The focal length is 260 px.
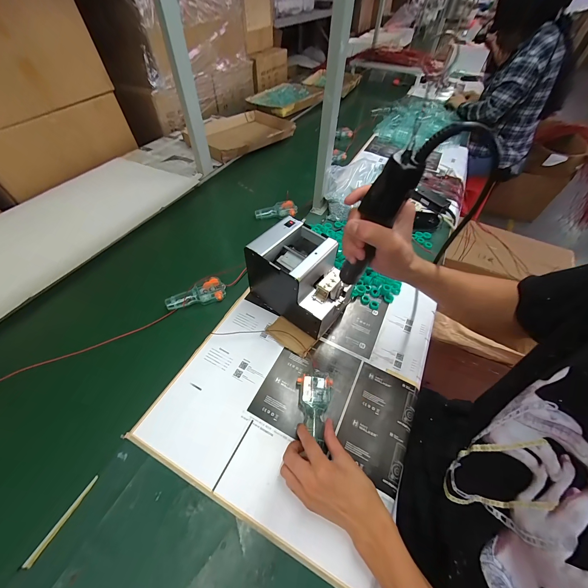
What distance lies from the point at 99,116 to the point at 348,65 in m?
1.491

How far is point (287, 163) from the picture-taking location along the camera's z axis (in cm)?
105.6

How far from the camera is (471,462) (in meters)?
0.334

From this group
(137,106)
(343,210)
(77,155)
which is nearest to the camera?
(343,210)

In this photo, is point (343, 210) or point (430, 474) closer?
point (430, 474)

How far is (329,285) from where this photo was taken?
18.55 inches

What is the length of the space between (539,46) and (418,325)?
1.455 meters

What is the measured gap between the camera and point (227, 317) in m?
0.539

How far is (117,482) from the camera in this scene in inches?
14.67

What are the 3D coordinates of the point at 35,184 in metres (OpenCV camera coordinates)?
(-0.933, -0.394, 0.930)

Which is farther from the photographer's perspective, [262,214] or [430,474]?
[262,214]

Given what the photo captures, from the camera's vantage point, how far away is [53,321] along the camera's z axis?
27.26 inches

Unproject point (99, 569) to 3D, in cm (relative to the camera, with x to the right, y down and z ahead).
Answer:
(-24.1, 34.1, 31.9)

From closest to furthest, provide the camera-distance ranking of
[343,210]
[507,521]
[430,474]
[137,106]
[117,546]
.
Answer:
[507,521] < [117,546] < [430,474] < [343,210] < [137,106]

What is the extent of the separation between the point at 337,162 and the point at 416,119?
1.722ft

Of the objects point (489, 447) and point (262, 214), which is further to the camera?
point (262, 214)

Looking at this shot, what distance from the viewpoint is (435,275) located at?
0.368 meters

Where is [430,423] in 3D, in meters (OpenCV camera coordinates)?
(0.270, 0.257, 0.510)

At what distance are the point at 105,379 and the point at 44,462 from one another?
0.212 metres

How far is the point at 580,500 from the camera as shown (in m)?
0.221

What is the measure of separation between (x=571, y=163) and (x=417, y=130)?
1382mm

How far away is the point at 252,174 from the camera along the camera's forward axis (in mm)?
1012

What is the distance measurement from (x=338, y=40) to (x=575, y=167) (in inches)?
87.41
